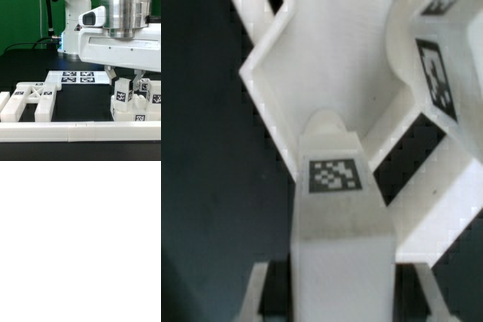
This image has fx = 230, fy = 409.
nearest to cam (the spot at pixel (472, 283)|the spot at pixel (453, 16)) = The spot at pixel (453, 16)
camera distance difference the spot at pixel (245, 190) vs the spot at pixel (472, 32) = 3.9 inches
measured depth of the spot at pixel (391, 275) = 2.6 inches
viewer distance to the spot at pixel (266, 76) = 5.7 inches
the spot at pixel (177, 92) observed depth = 5.8 inches
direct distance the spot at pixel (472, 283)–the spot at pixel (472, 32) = 6.4 inches
